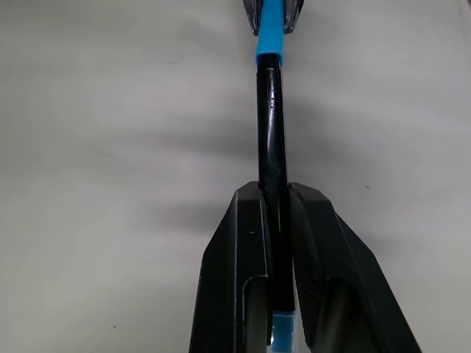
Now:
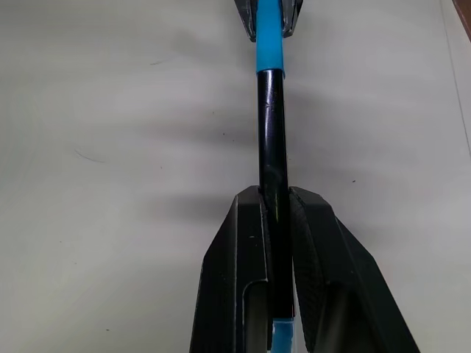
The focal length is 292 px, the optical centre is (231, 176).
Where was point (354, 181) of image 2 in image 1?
[360, 190]
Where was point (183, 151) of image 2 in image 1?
[186, 159]
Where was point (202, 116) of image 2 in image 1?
[205, 123]
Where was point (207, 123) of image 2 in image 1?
[211, 130]
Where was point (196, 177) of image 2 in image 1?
[199, 185]
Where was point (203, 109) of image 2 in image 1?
[207, 116]
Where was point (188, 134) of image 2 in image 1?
[191, 142]
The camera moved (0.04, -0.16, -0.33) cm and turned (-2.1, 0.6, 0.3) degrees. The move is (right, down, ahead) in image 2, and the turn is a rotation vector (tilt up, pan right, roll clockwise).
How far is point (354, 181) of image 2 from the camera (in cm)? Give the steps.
In image 1: (360, 190)
Lens distortion: small
Without the rotation = (360, 190) rotated by (2.1, -0.6, -0.3) degrees = (356, 179)
Parallax in x = 356 − 354 = 2 px, too small to triangulate
Depth by eye ≈ 19.5 cm
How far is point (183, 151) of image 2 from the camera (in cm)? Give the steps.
In image 1: (186, 159)
Lens distortion: small
Without the rotation = (186, 159) rotated by (2.1, -0.6, -0.3) degrees = (183, 148)
Parallax in y = 148 − 151 = -3 px, too small to triangulate
Depth by eye ≈ 17.0 cm
